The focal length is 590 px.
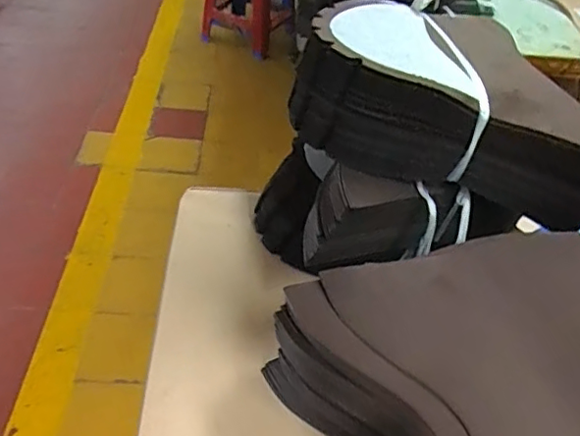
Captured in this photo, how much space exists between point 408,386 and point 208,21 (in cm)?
190.9

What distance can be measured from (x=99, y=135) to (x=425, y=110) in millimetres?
1502

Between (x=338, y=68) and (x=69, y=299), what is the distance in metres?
1.168

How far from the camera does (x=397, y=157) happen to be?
46.4 cm

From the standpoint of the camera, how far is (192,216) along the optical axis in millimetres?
611

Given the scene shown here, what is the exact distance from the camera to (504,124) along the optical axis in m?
0.440

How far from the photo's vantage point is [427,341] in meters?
0.395

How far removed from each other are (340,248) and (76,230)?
1251 mm

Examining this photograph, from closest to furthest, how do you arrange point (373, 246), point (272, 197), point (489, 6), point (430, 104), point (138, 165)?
point (430, 104)
point (373, 246)
point (272, 197)
point (489, 6)
point (138, 165)

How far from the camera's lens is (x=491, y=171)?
459 mm

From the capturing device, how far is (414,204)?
468mm

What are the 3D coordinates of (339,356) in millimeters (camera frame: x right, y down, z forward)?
(34, 96, 405)

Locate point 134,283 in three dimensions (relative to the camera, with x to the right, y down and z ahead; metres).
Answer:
(-0.386, 0.162, 1.464)

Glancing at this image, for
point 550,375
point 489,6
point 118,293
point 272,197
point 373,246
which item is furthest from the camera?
point 118,293

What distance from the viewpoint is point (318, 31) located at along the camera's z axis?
0.463m

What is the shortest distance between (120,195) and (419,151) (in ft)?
4.357

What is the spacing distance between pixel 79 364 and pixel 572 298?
1.157 meters

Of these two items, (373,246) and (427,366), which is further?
(373,246)

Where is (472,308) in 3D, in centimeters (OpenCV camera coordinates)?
(12.5, 6.2, 40.2)

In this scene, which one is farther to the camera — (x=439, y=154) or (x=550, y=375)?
(x=439, y=154)

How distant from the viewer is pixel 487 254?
1.374 ft

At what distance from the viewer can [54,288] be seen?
4.736 ft

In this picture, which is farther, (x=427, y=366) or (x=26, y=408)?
(x=26, y=408)
